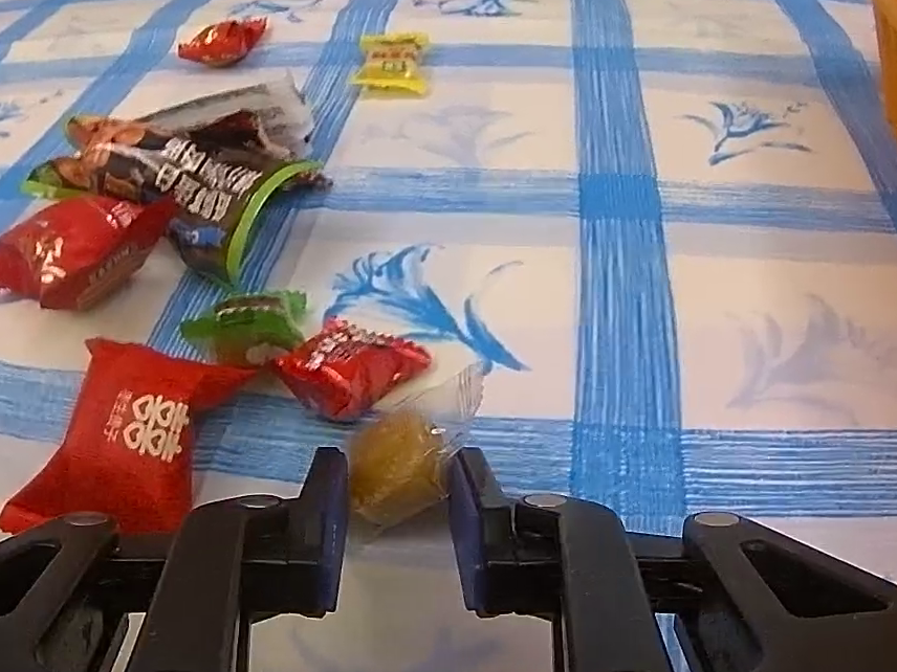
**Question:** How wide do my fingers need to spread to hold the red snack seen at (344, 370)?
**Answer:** approximately 0.028 m

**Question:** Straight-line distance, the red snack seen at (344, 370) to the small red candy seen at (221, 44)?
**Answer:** approximately 0.225 m

